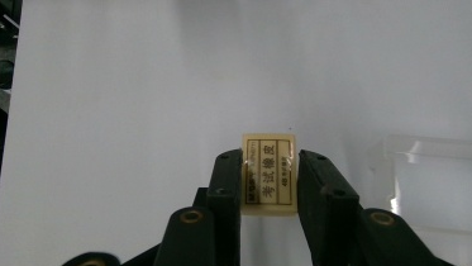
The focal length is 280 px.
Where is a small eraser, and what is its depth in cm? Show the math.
Location: (270, 166)
Edge pixels: (269, 134), (269, 214)
Size in the image = 214 - 134 = 80 px
True size ≈ 2.8 cm
Depth = focal length × true size / size in the image = 280 × 2.8 / 80 = 9.8 cm
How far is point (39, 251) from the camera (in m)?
0.139
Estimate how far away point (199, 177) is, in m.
0.148
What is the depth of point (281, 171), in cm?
9.5
